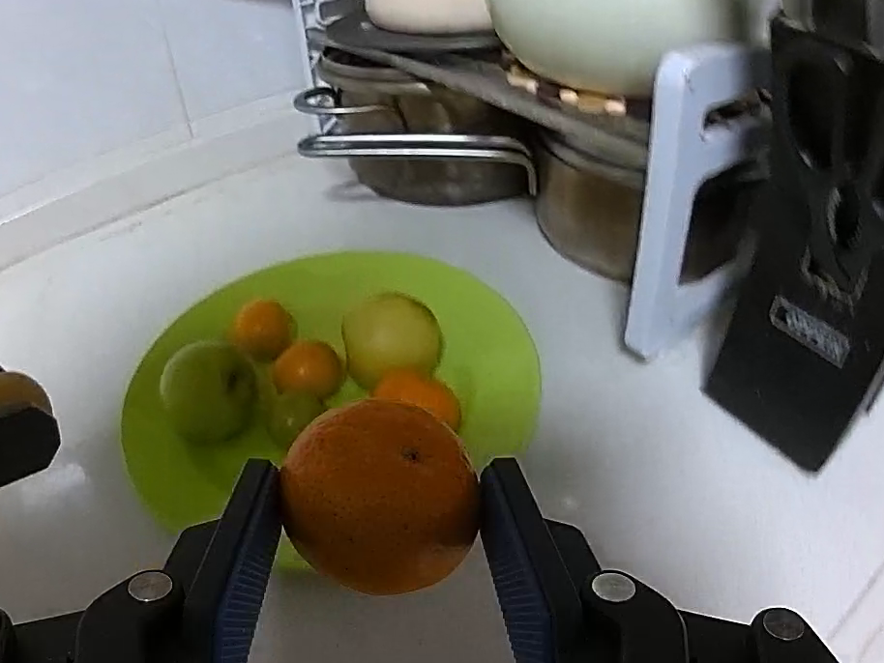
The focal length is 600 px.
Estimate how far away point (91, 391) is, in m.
0.342
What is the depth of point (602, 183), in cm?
32.7
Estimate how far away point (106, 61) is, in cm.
45.7
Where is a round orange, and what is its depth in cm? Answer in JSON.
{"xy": [381, 495], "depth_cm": 10.5}
